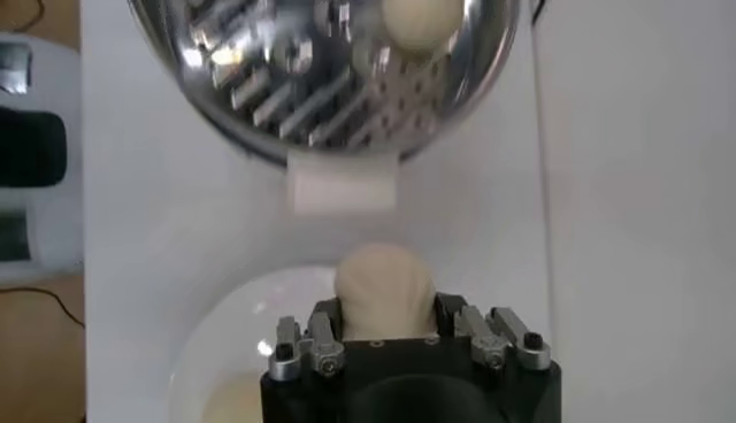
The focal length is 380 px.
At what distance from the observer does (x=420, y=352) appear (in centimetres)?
15.3

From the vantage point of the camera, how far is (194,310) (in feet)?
1.462

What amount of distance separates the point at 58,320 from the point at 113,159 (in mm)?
861

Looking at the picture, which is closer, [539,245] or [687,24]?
[539,245]

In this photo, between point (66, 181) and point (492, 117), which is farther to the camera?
point (66, 181)

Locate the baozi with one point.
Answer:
[421, 21]

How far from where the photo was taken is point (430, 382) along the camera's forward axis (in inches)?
5.31

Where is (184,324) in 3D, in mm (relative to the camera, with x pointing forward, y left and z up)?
(442, 219, -124)

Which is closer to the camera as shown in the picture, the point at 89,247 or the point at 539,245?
the point at 89,247

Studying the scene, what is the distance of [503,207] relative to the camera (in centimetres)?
54.2

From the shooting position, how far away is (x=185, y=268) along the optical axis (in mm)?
447

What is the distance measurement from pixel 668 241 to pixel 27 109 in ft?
4.289

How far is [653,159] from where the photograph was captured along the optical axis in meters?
0.601

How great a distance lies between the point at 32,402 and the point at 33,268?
42.2 cm

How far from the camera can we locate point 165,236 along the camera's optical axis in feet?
1.456

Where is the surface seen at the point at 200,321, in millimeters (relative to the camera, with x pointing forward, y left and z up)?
(445, 201, -121)

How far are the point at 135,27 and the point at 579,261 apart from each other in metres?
0.672

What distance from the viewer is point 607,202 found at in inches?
22.78
